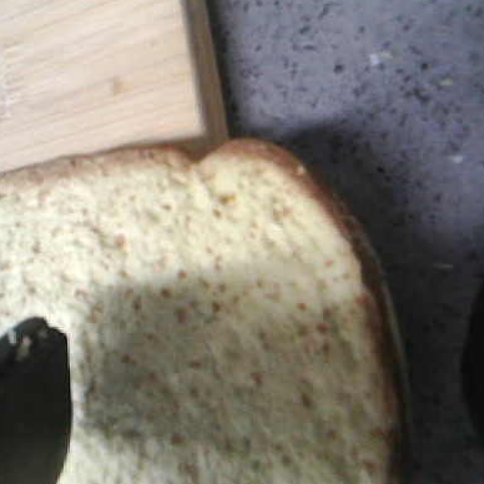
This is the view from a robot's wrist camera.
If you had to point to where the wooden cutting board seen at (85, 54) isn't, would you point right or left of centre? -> right
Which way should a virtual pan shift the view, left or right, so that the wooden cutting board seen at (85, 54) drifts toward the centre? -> left
